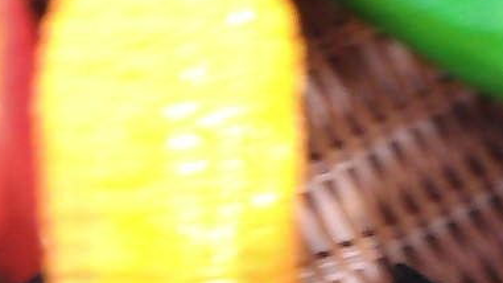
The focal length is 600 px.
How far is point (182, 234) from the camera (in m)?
0.095
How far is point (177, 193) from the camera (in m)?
0.095
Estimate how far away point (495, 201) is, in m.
0.134
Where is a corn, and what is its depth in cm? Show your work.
Position in the image: (168, 98)
Endpoints: (40, 187), (296, 187)
Size in the image = 296 − 40 = 256 px
Physical size ≈ 4.4 cm
Depth = focal length × physical size / size in the image = 600 × 4.4 / 256 = 10.3 cm
